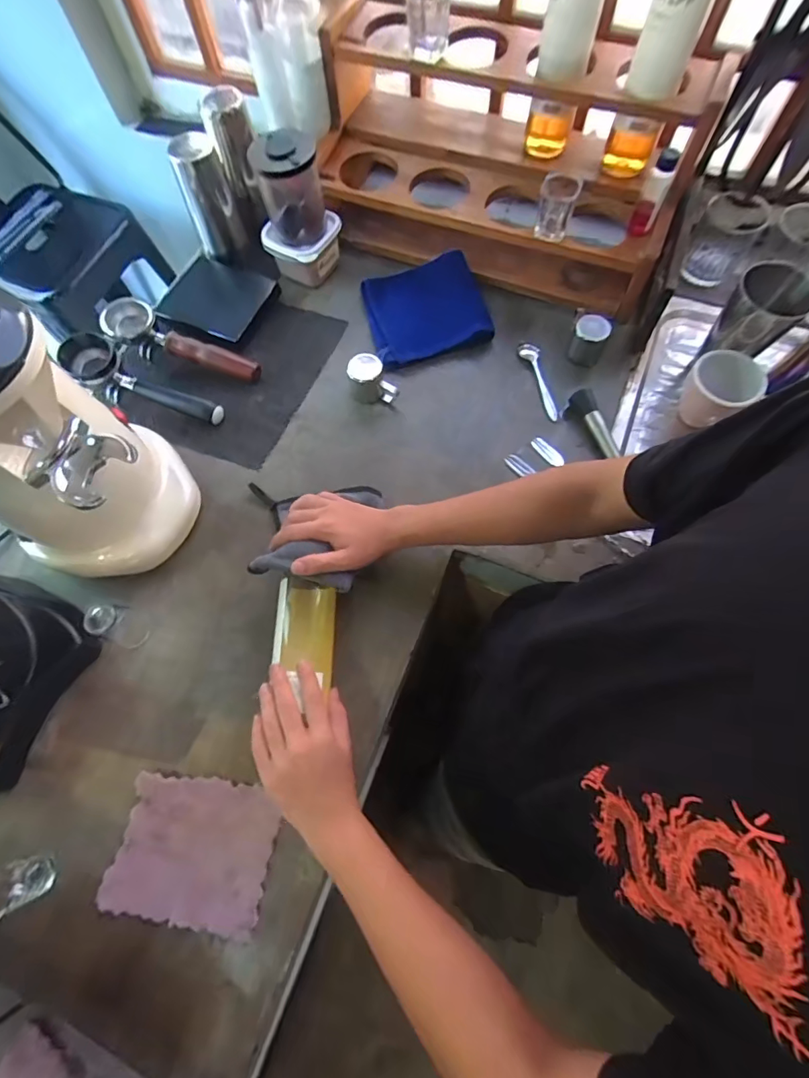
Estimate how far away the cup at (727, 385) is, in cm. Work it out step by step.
Edge pixels: (681, 388), (766, 388)
Real span across the line of sight ≈ 11.4 cm
Apparent span = 766 - 681 = 85 px
Focal length ≈ 460 px
Depth = focal length · real span / apparent span = 460 · 11.4 / 85 = 61.7 cm
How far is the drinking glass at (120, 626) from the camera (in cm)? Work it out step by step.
Edge pixels: (84, 612), (149, 637)
Real span across the line of sight ≈ 8.1 cm
Apparent span = √((149 - 84)² + (637 - 612)²) = 70 px
Depth = focal length · real span / apparent span = 460 · 8.1 / 70 = 53.2 cm
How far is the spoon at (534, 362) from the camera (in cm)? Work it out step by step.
Edge pixels: (523, 343), (559, 418)
Real span across the line of sight ≈ 12.1 cm
Apparent span = √((559 - 523)² + (418 - 343)²) = 83 px
Depth = focal length · real span / apparent span = 460 · 12.1 / 83 = 67.1 cm
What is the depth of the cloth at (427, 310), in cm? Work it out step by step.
Edge pixels: (369, 330), (482, 293)
Real span across the line of sight ≈ 18.0 cm
Apparent span = √((482 - 369)² + (330 - 293)²) = 119 px
Depth = focal length · real span / apparent span = 460 · 18.0 / 119 = 69.6 cm
